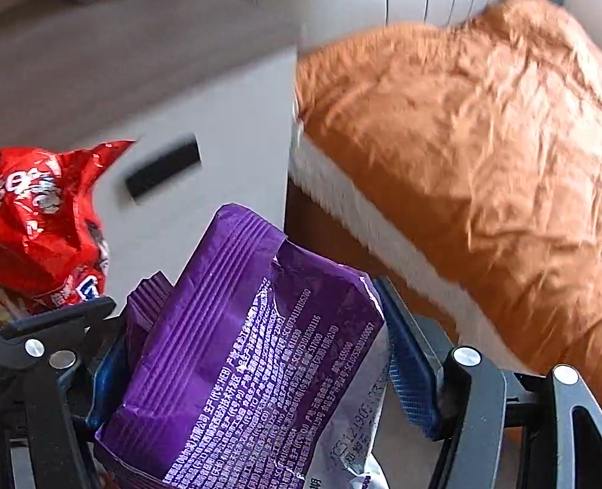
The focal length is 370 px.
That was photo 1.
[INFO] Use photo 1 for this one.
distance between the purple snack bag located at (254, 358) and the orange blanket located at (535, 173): 72.6 centimeters
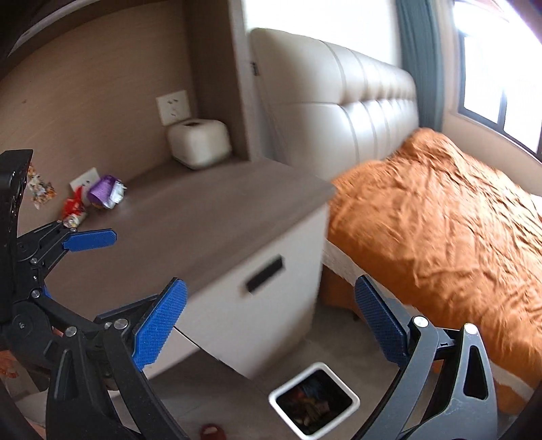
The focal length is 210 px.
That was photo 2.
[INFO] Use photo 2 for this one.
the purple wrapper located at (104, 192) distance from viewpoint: 33.3 centimeters
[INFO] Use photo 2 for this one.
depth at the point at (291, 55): 46.1 centimeters
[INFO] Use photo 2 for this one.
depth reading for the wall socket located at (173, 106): 45.4 centimeters
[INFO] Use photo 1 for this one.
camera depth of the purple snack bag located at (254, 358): 8.5 centimeters
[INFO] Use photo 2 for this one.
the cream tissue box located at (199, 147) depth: 40.6 centimeters
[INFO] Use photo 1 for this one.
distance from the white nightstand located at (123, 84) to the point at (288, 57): 15.8 centimeters
